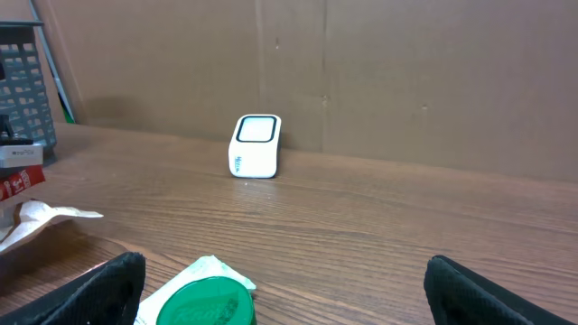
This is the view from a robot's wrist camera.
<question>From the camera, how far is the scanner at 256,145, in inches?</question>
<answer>around 21.0 inches</answer>
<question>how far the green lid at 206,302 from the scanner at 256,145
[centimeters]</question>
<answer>around 35.0 centimeters</answer>
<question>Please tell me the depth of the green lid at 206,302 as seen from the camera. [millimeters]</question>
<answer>around 209 millimeters</answer>
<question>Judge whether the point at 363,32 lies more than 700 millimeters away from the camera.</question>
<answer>no</answer>
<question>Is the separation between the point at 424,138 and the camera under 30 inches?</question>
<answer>yes</answer>
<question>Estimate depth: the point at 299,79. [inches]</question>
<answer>around 24.1 inches</answer>
